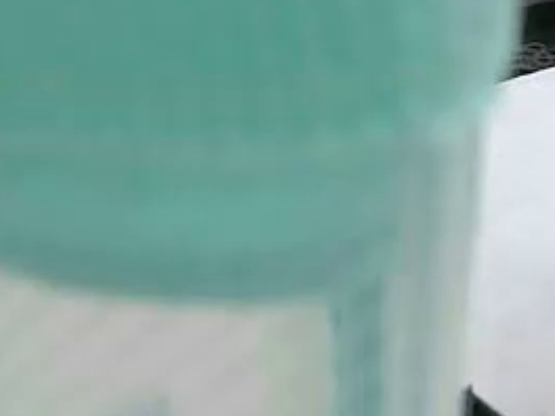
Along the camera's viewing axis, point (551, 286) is 35.2 cm out.
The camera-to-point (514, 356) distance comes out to 32.3 cm.
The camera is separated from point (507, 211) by 39.8 cm.
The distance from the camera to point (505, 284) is 35.7 cm.
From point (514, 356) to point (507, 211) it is 9.0 cm.
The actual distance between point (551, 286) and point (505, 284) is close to 1.6 cm.
